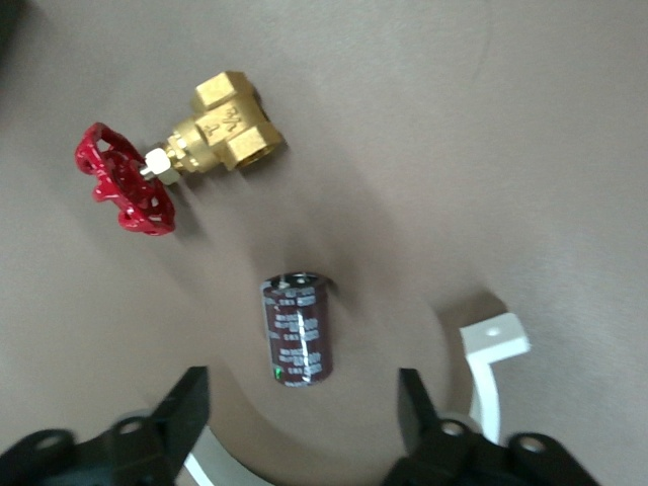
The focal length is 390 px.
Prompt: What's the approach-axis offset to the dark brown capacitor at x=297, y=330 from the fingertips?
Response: 1.2 cm

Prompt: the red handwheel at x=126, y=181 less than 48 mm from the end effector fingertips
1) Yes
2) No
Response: 2)

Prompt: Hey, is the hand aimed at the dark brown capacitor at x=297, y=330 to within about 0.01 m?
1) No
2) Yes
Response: 1)

